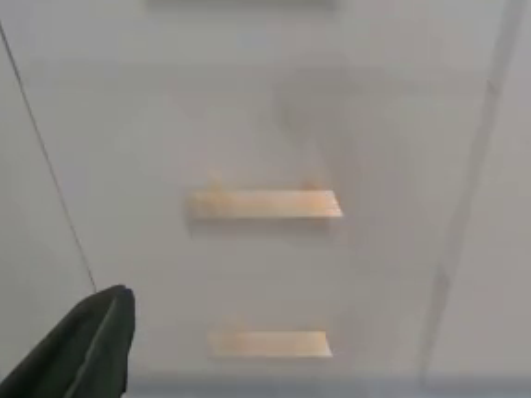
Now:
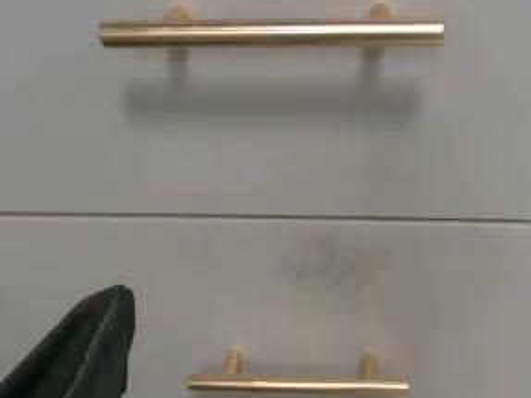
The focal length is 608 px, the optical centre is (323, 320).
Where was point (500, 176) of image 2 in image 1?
[393, 64]
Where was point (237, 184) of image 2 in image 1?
[234, 67]
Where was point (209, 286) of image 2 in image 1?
[211, 138]
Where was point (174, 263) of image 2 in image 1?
[189, 122]
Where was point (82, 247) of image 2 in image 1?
[128, 110]
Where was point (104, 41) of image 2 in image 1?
out of view
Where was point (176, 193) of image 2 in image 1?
[195, 72]
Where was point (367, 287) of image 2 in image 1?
[313, 140]
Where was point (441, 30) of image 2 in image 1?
out of view
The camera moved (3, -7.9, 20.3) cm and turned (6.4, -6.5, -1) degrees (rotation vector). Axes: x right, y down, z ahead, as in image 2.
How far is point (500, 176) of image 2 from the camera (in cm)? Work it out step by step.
In image 1: (393, 64)
Lens distortion: small
With the camera's turn undone = (393, 64) rotated by (-6.4, 6.5, 1) degrees = (464, 138)
Shift in y = 138 - 176 = -38 px
Pixels from centre = 138 - 320 = -182 px
Depth = (focal length × move down - pixels from centre × move ahead) / shift = (608 × (-7.9) - (-182) × 20.3) / (-38) = (-4803.2 - (-3694.6)) / (-38) = -1108.6 / (-38) = 29.2 cm
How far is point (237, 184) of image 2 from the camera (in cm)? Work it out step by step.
In image 1: (234, 67)
Lens distortion: small
With the camera's turn undone = (234, 67) rotated by (-6.4, 6.5, 1) degrees = (309, 145)
Shift in x = 309 - 237 = 72 px
Pixels from centre = 309 - 323 = -14 px
Depth = (focal length × move right - pixels from centre × move ahead) / shift = (608 × 3 - (-14) × 20.3) / 72 = (1824 - (-284.2)) / 72 = 2108.2 / 72 = 29.3 cm
